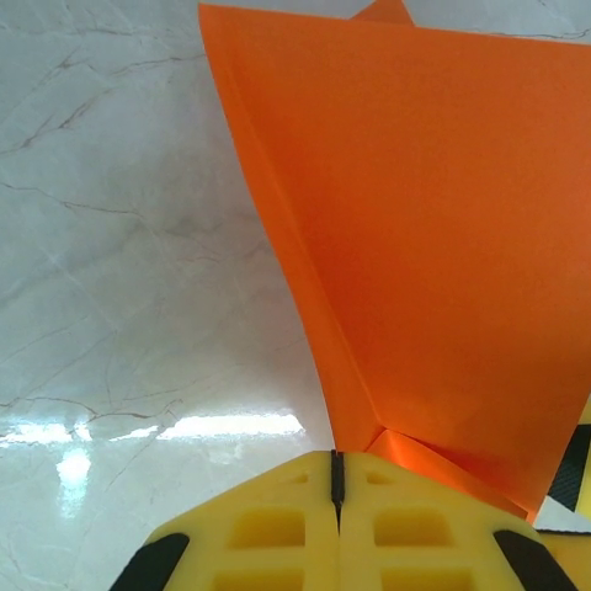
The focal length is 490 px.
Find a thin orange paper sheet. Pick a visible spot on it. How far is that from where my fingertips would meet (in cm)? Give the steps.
Where the fingertips would meet: pixel (339, 480), depth ≈ 9.3 cm
Thin orange paper sheet: pixel (463, 191), depth ≈ 11.0 cm
Forward = object depth - fingertip depth = 11.0 - 9.3 = 1.7 cm
Right of the fingertips ≈ 2.9 cm
Down from the fingertips ≈ -5.9 cm
Distance = sqrt(forward^2 + right^2 + down^2) = sqrt(1.7^2 + 2.9^2 + (-5.9)^2) = 6.8 cm
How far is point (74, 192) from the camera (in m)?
0.107
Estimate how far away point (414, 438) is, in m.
0.136
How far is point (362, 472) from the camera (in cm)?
7.9
